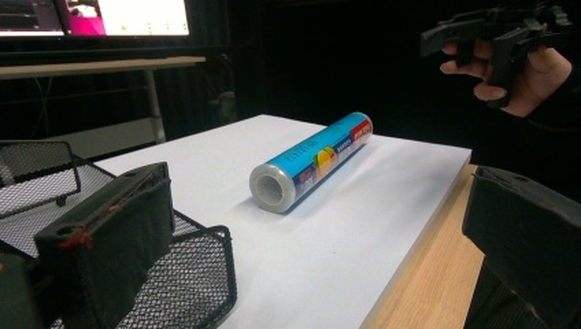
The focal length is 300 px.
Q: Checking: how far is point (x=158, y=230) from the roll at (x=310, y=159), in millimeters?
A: 289
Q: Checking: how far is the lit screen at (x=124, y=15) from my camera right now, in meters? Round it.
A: 1.52
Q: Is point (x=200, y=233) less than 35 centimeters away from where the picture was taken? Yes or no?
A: yes
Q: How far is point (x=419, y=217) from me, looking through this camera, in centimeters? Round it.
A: 33
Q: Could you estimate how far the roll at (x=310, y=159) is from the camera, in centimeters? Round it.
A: 36
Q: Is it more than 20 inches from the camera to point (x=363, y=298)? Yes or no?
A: no
